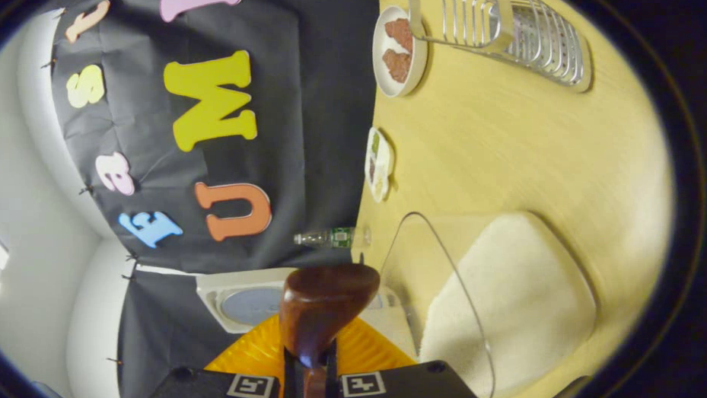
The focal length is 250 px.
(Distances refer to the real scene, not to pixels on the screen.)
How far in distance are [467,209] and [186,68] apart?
88.4cm

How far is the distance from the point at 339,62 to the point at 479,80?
562 millimetres

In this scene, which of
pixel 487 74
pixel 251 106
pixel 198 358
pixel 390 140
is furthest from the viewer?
pixel 198 358

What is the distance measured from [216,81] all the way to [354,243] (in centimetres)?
72.1

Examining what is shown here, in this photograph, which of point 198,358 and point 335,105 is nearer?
point 335,105

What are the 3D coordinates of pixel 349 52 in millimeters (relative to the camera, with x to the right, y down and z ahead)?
(15, -499, 622)

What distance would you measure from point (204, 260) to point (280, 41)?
112.5cm

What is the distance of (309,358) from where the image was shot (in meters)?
0.08

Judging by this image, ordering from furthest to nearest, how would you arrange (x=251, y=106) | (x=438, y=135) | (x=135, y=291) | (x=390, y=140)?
(x=135, y=291), (x=251, y=106), (x=390, y=140), (x=438, y=135)

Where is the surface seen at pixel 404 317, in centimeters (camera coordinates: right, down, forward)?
(9.4, 21.8, 35.8)

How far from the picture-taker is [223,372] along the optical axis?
54 mm

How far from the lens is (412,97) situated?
0.40 meters

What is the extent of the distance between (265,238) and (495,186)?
3.171 feet

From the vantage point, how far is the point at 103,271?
1310 millimetres

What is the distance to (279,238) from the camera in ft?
3.33

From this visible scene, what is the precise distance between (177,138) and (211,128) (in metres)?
0.15

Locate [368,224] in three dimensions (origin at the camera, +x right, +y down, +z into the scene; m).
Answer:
(0.050, 0.090, 0.781)

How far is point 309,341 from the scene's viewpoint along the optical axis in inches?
3.10

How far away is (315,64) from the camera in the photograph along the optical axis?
0.63 metres

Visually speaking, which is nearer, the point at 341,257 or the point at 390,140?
the point at 390,140

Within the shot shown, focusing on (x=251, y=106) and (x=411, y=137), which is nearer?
(x=411, y=137)

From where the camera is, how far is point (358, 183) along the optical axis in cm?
91.8

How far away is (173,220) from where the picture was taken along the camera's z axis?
0.87m
